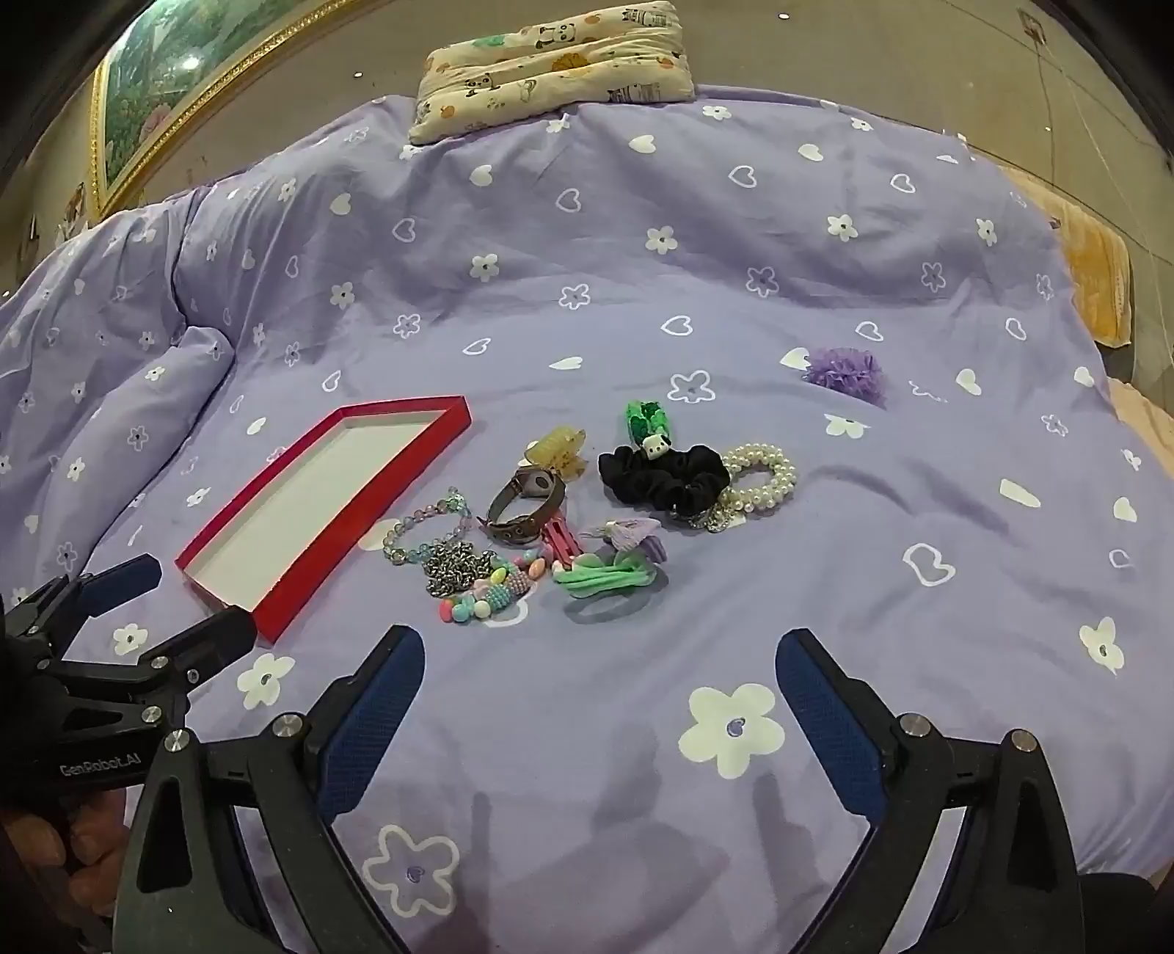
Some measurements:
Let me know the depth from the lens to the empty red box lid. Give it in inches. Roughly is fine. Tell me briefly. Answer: Depth: 16 inches.
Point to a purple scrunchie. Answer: (843, 370)
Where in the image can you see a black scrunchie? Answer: (664, 473)
